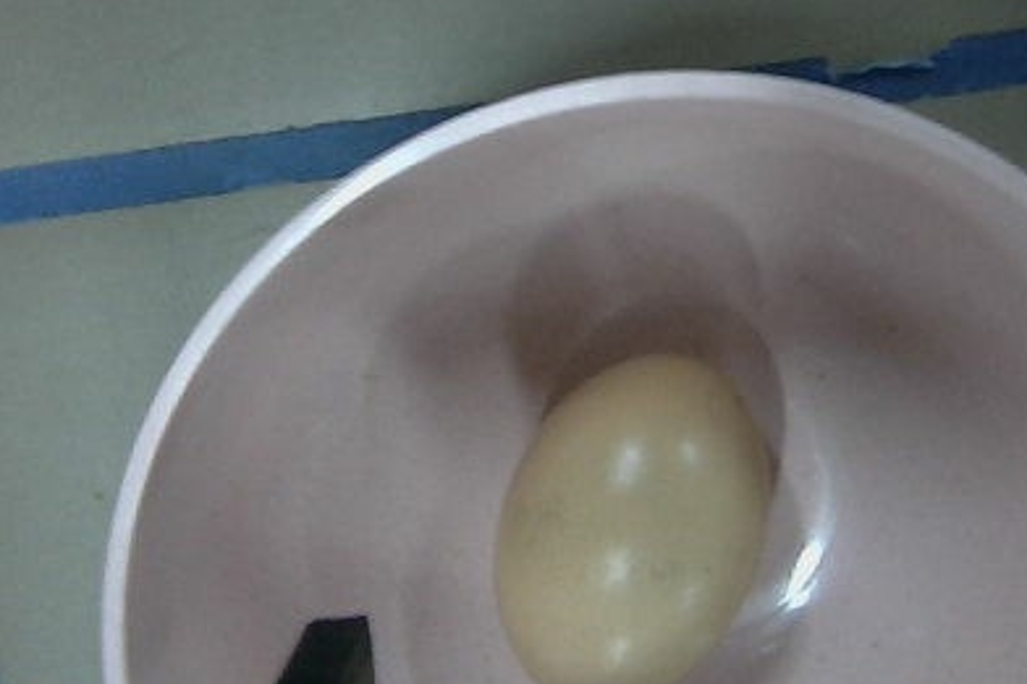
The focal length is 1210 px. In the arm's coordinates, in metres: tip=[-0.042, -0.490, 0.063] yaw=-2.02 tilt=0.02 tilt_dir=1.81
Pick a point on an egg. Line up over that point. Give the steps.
Egg: pixel (640, 488)
Going straight down, the gripper lands at: (714, 545)
Gap right in the picture ≈ -0.011 m
Gap up in the picture ≈ 0.010 m
Picture right, in the arm's axes = (cos(yaw), sin(yaw)) = (cos(-2.02), sin(-2.02)) = (-0.434, -0.901)
Picture up, in the arm's axes = (-sin(yaw), cos(yaw)) = (0.901, -0.434)
Move = gap right * picture right + gap up * picture up = -0.011 * (-0.434, -0.901) + 0.010 * (0.901, -0.434) = (0.014, 0.006) m
New position = tip + move = (-0.042, -0.490) + (0.014, 0.006) = (-0.028, -0.484) m
Length of the move = sqrt(0.014^2 + 0.006^2) = 0.015 m
Lined up to begin with (within 0.02 m)? 0.015 < 0.02, so yes
